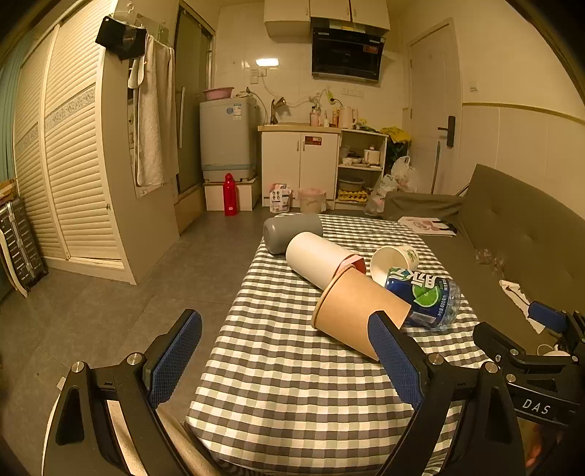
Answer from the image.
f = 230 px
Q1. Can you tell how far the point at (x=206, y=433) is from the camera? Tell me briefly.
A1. The estimated depth of the point at (x=206, y=433) from the camera is 146 millimetres.

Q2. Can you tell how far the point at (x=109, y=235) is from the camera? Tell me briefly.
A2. The estimated depth of the point at (x=109, y=235) from the camera is 969 millimetres.

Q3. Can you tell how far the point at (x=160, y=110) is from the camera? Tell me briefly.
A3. The estimated depth of the point at (x=160, y=110) from the camera is 1023 millimetres.

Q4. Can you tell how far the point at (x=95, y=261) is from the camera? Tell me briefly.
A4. The estimated depth of the point at (x=95, y=261) from the camera is 1079 millimetres.

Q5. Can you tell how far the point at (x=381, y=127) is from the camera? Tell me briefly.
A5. The estimated depth of the point at (x=381, y=127) from the camera is 2031 millimetres.

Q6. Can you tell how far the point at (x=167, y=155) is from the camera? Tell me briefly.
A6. The estimated depth of the point at (x=167, y=155) from the camera is 1234 millimetres.

